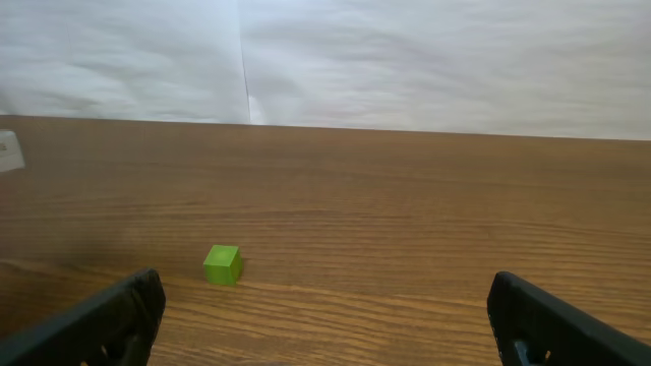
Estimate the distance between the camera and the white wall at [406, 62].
0.567 meters
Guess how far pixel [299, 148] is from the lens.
0.568 meters
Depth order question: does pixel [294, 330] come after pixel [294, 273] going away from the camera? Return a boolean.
False
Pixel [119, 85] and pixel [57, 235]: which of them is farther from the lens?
Pixel [119, 85]
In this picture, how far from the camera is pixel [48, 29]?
0.615 meters
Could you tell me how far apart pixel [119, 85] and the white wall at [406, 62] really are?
0.555 meters
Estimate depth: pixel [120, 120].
0.691 meters
